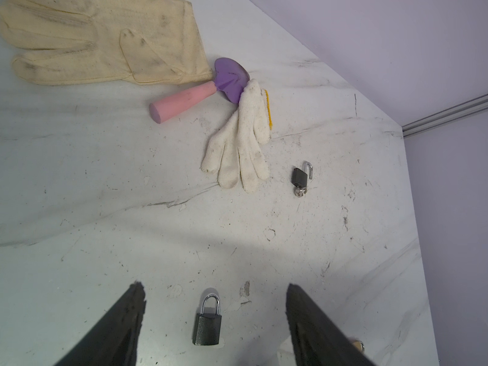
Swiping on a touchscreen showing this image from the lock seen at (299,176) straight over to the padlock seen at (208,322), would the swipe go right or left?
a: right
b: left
b
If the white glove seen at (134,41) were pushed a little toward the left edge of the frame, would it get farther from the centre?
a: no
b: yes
b
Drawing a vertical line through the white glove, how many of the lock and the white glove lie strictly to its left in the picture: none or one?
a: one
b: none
b
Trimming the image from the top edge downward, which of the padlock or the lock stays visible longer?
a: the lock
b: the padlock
b
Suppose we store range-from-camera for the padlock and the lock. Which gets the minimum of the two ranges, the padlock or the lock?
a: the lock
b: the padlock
b
